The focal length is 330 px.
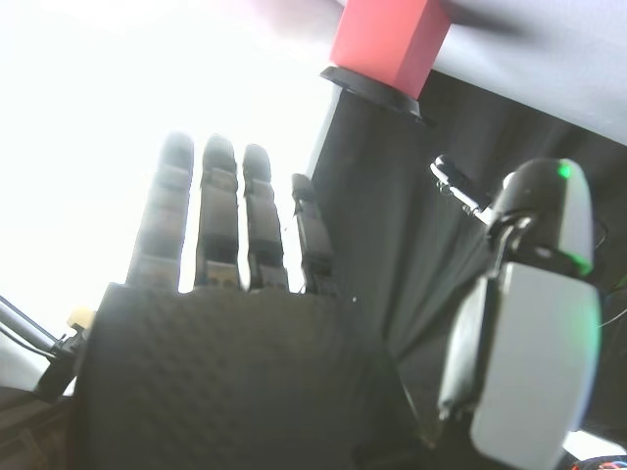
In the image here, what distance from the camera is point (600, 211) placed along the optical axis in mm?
995

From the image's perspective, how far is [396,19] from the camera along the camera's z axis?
1.402ft

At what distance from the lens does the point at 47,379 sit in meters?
0.397

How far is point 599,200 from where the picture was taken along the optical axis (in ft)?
3.247
